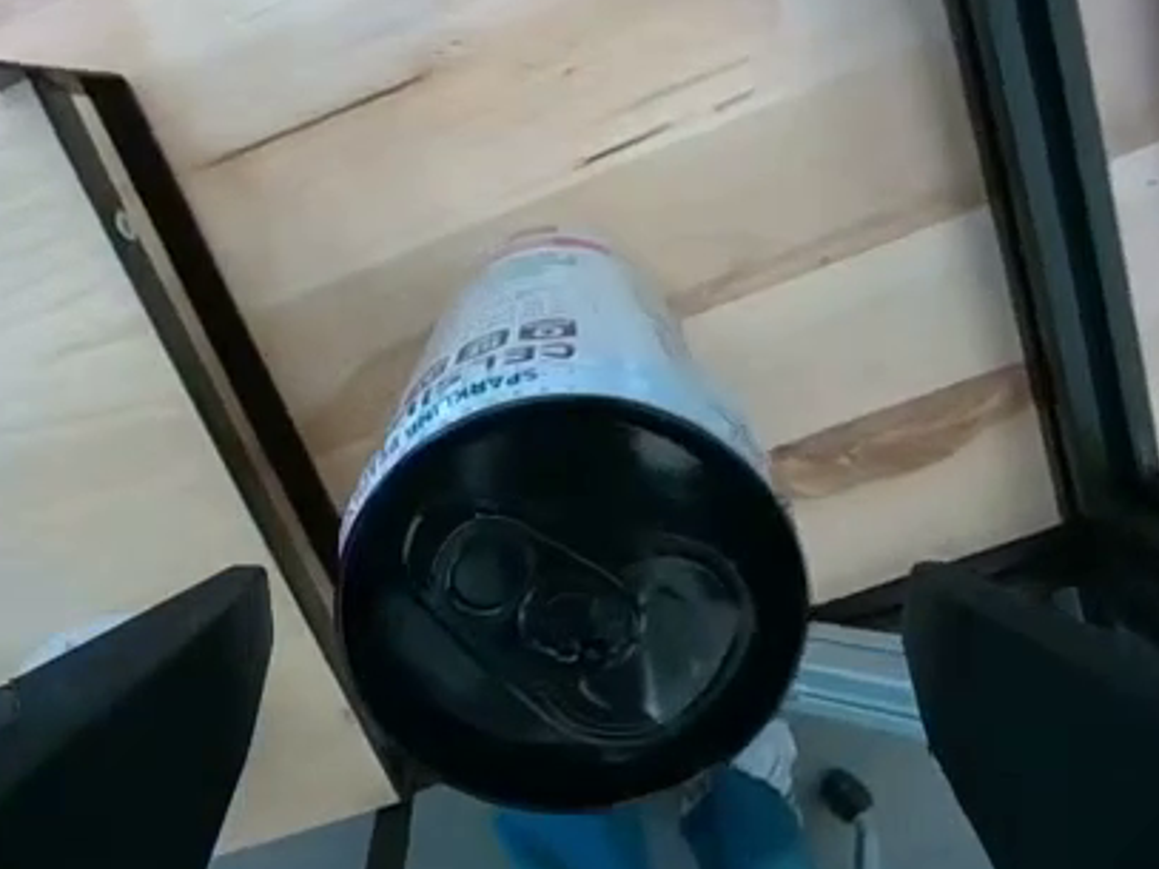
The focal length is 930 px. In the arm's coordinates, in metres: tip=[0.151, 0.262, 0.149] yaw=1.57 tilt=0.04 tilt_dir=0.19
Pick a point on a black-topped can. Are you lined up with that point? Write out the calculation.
Black-topped can: pixel (573, 579)
Spot straight below the gripper: (592, 586)
Gap right in the image ~ -0.002 m
Gap up in the image ~ 0.000 m
Image right, in the arm's axes = (cos(yaw), sin(yaw)) = (cos(1.57), sin(1.57)) = (0.001, 1.000)
Image up, in the arm's axes = (-sin(yaw), cos(yaw)) = (-1.000, 0.001)
Move = gap right * image right + gap up * image up = -0.002 * (0.001, 1.000) + 0.000 * (-1.000, 0.001) = (0.000, -0.002) m
New position = tip + move = (0.151, 0.262) + (0.000, -0.002) = (0.151, 0.260) m
Distance to move = sqrt(0.000**2 + (-0.002)**2) = 0.002 m
Lined up (within 0.02 m)? 0.002 < 0.02, so yes
